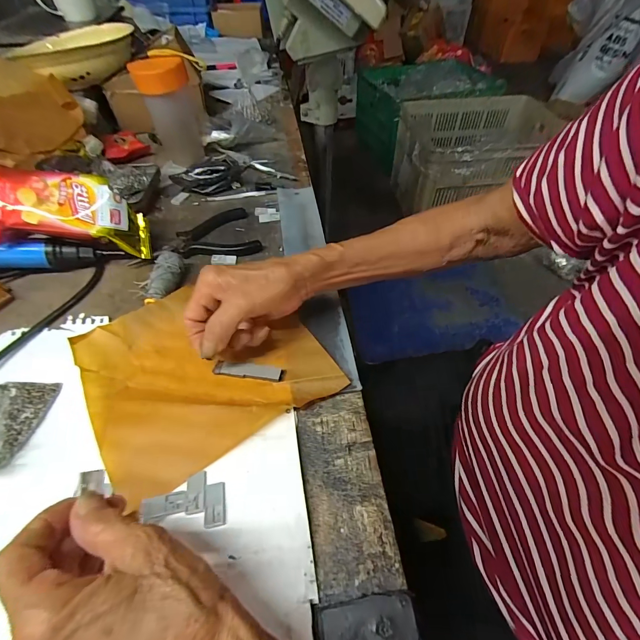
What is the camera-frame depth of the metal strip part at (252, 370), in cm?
32.0
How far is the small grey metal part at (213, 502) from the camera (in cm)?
24.7
